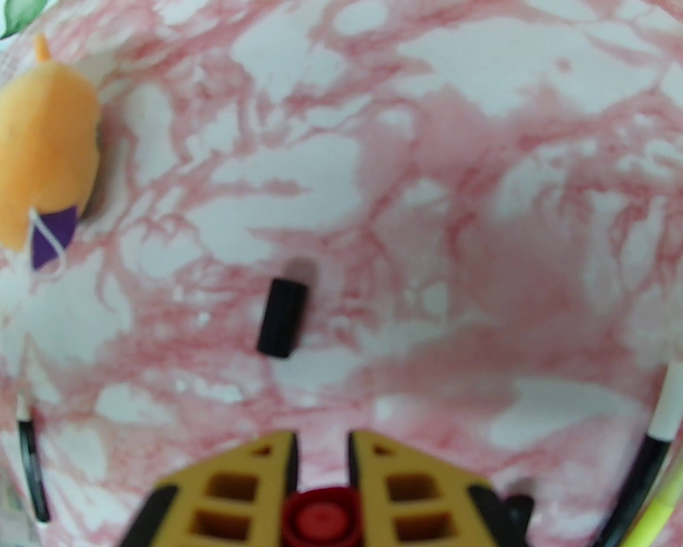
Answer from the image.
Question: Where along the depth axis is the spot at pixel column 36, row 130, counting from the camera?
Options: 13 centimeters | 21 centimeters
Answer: 13 centimeters

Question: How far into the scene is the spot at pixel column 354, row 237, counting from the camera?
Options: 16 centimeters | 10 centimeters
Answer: 16 centimeters

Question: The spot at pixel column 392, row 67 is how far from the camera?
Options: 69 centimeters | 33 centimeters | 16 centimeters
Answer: 16 centimeters

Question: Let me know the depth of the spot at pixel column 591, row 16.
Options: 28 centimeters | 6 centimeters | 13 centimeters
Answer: 13 centimeters

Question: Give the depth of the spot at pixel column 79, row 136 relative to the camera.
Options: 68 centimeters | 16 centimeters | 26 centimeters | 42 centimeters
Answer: 16 centimeters

